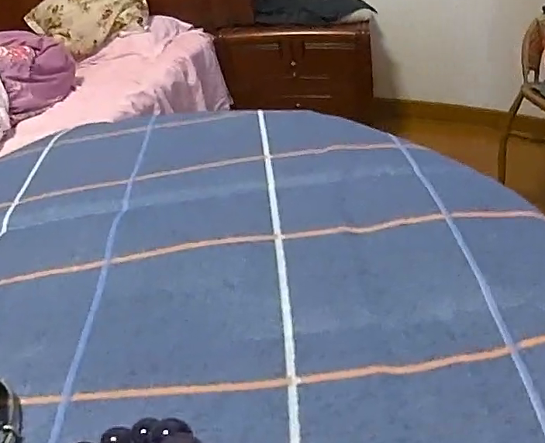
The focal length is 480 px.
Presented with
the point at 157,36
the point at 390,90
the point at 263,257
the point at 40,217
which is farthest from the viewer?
the point at 390,90

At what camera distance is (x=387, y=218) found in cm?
25.0

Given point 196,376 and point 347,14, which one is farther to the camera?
point 347,14

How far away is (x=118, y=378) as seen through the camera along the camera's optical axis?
17.7 cm

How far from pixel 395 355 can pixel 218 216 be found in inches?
5.22

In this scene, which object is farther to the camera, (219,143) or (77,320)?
(219,143)

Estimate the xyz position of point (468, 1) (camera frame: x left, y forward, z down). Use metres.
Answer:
(-0.823, 1.688, -0.936)

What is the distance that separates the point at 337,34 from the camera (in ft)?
4.953

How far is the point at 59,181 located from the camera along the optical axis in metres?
0.330

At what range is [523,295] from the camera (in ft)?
0.636

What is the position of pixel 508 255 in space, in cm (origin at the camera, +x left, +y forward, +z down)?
(-11.8, 21.7, 1.0)

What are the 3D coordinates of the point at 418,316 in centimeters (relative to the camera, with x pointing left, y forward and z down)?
(-6.2, 19.1, 3.7)

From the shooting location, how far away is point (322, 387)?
0.546ft

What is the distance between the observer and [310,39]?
154.1 cm

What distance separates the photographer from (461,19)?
1737mm

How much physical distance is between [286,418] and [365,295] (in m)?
0.070

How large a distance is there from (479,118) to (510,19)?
1.568 ft

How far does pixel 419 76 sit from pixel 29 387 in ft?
6.628

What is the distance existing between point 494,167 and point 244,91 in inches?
36.46

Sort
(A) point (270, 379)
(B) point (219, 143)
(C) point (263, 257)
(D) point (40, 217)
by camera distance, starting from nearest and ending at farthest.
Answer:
(A) point (270, 379) → (C) point (263, 257) → (D) point (40, 217) → (B) point (219, 143)

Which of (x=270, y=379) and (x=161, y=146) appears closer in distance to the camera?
(x=270, y=379)

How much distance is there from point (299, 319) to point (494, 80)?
6.638 ft

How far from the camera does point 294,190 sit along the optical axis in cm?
28.2
